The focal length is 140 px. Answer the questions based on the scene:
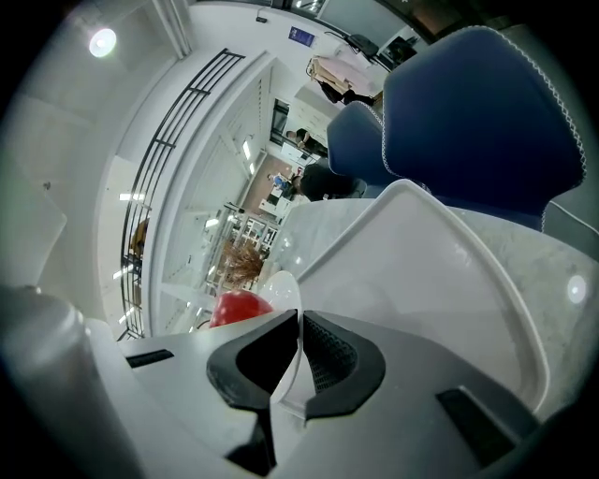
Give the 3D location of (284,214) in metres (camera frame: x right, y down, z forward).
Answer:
(-0.608, -0.988, 5.033)

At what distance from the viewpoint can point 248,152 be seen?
150.80 inches

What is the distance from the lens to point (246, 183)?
15.372 ft

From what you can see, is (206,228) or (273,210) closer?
(206,228)

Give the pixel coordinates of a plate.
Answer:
(280, 286)

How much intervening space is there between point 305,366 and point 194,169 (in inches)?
116.03

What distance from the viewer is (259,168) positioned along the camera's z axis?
4602 millimetres

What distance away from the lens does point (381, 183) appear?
55.8 cm

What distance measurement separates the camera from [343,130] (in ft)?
1.49

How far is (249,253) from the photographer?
0.52 metres

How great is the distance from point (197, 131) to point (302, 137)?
2322 millimetres

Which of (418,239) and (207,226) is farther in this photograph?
(207,226)

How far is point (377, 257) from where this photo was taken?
168 millimetres

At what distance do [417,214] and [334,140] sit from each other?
0.59 meters

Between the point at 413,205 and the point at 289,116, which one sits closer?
the point at 413,205

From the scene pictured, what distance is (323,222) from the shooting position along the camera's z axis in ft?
1.30

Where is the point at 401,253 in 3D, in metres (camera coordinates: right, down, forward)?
(0.113, 0.012, 0.139)

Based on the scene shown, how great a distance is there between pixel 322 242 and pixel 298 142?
12.359 feet
